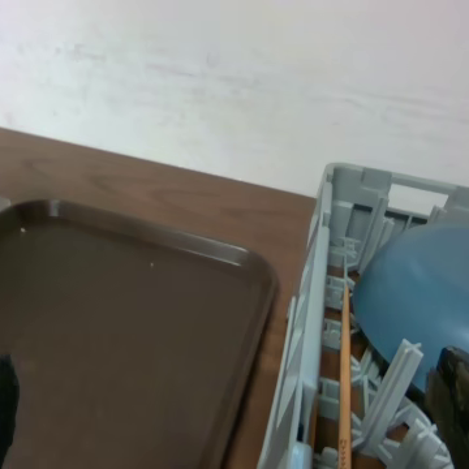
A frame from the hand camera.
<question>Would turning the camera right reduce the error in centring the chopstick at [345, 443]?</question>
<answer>Yes</answer>
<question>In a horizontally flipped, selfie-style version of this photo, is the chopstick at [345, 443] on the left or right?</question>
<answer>Left</answer>
